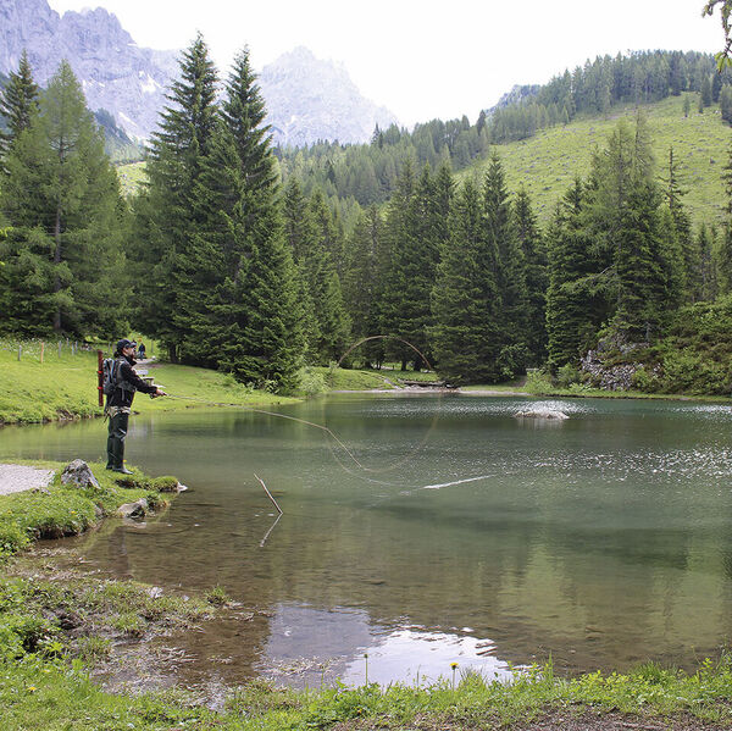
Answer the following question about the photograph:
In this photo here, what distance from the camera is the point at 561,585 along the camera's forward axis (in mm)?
8359

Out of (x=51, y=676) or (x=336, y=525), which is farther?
(x=336, y=525)

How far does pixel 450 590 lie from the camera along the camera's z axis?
812 centimetres

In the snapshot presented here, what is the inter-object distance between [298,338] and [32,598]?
42159mm

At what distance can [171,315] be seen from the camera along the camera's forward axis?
162 ft

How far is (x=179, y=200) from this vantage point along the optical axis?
50.2 meters

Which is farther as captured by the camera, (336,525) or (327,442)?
(327,442)

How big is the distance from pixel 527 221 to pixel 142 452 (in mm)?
60912

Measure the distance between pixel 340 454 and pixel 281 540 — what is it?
10.7 m

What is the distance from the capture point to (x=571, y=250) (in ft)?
198

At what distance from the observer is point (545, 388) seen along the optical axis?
56938 mm

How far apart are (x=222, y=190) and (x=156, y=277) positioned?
823 centimetres

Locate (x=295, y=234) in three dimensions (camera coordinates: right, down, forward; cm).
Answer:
(-775, -1443, 7369)

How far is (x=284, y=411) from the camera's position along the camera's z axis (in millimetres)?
37406

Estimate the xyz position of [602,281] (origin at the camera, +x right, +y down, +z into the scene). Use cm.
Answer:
(1992, -710, 5625)

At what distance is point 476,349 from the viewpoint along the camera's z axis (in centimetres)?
6594

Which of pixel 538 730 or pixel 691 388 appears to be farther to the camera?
pixel 691 388

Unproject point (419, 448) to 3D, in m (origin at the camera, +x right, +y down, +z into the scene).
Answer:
(1.82, 2.84, 22.84)

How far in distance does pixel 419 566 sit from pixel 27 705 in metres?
5.67

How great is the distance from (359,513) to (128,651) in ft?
22.8

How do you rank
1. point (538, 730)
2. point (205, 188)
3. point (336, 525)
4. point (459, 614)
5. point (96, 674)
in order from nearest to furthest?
point (538, 730) < point (96, 674) < point (459, 614) < point (336, 525) < point (205, 188)

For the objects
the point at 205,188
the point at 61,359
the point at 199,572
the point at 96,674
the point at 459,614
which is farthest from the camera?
the point at 205,188

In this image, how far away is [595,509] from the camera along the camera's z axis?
1320 centimetres
